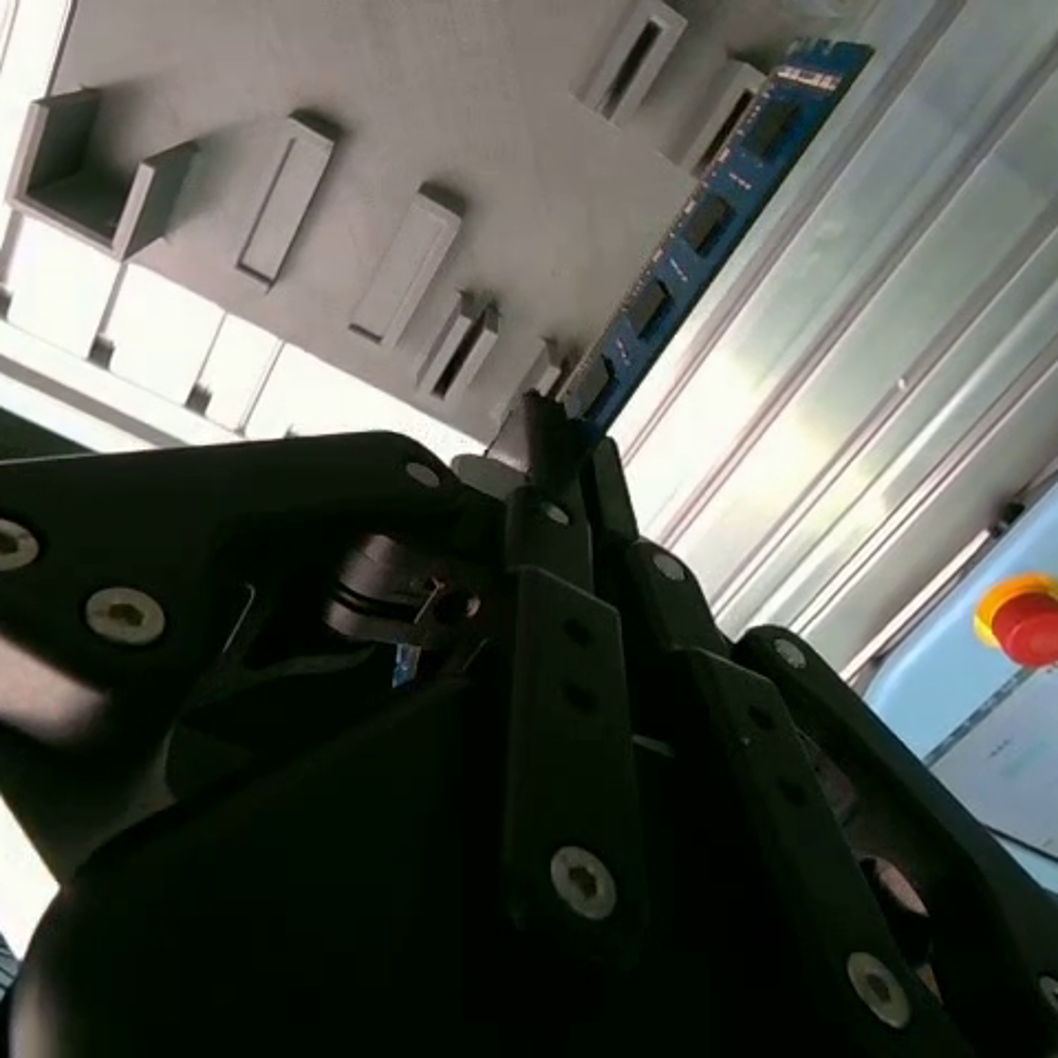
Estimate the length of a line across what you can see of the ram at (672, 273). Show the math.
Real size ≈ 7.8 cm
Edges: (575, 413), (836, 42)
Size in the image = sqrt((836 - 575)^2 + (413 - 42)^2) = 454 px
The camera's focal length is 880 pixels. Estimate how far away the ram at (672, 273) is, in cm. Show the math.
Distance = focal length * real size / size in the image = 880 * 7.8 / 454 = 15.1 cm
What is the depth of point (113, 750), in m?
0.072
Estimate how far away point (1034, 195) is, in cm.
30.3
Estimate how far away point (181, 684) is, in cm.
7.3
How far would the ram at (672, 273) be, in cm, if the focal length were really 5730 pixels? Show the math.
Distance = focal length * real size / size in the image = 5730 * 7.8 / 454 = 98.4 cm
